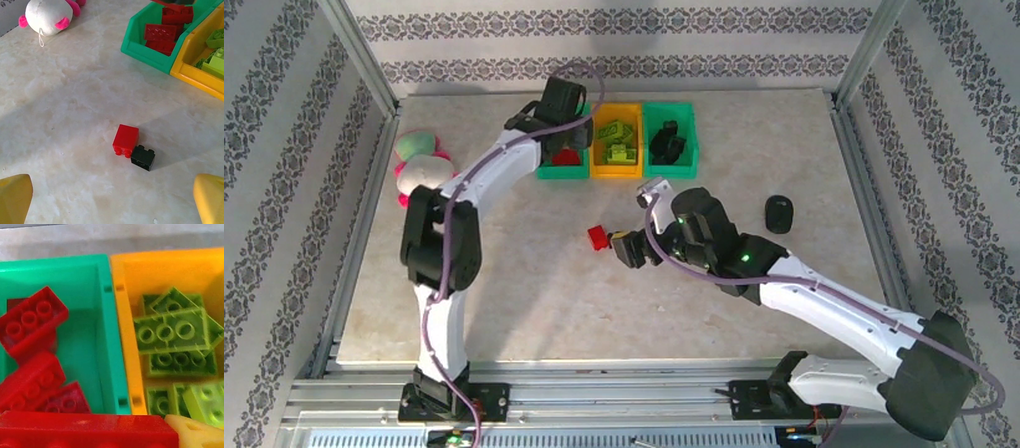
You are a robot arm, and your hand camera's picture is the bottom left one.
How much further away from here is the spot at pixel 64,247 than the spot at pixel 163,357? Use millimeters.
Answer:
61
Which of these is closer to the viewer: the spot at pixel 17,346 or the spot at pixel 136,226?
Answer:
spot at pixel 17,346
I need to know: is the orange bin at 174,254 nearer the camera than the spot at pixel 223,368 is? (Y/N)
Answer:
Y
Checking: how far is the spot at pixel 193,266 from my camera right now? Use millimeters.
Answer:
226
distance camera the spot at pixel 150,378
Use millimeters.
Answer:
238
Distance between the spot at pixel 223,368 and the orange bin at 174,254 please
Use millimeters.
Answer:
122
